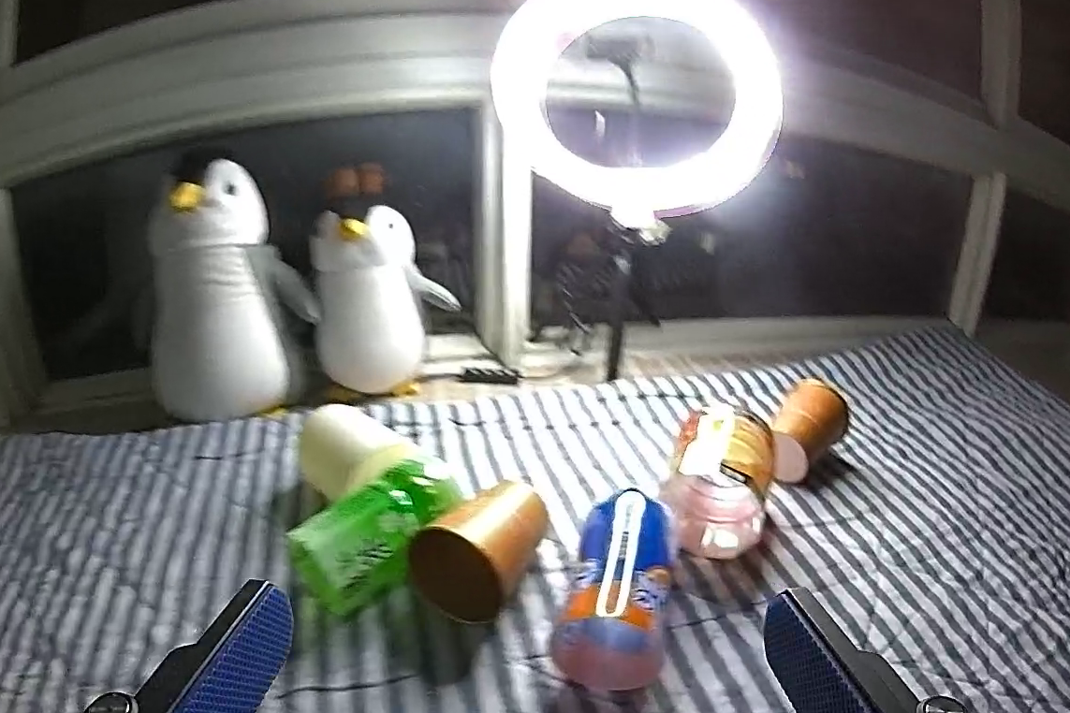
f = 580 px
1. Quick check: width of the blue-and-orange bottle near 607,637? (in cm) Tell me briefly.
The blue-and-orange bottle near 607,637 is roughly 5.4 cm across.
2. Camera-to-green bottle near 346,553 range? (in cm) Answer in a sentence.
The camera is separated from the green bottle near 346,553 by 34.2 cm.
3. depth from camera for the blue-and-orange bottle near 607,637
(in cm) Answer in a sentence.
In this image, the depth of the blue-and-orange bottle near 607,637 is roughly 28.5 cm.
